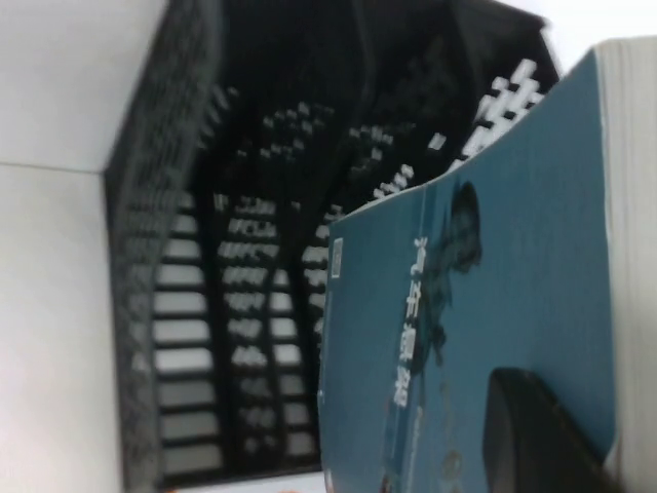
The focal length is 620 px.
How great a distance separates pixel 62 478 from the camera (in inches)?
17.92

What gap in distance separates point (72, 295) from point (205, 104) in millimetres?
266

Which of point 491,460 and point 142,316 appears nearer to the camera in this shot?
point 491,460

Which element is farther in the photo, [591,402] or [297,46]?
[297,46]

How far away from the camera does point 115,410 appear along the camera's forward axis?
495 millimetres

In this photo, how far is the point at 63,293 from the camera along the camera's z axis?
0.517m

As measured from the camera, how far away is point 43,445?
46.0 centimetres

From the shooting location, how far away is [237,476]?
1.485ft

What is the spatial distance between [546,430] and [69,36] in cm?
41.0

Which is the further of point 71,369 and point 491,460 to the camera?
point 71,369

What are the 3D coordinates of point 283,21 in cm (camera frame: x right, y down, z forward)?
(-2.7, -15.7, 41.9)

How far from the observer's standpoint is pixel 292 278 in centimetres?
56.5

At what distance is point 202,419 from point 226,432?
2.0 cm

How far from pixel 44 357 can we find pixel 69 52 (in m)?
0.232

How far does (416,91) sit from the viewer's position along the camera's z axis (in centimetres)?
48.2

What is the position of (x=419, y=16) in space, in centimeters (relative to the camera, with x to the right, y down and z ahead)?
(6.4, -16.2, 42.5)

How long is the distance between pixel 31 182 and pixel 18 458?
0.761 feet

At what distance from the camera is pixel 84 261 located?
53.7 centimetres

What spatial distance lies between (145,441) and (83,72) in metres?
0.259

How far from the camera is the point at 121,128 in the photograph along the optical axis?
49.4cm

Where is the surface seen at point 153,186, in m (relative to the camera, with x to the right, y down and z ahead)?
(-0.114, -0.046, 0.416)
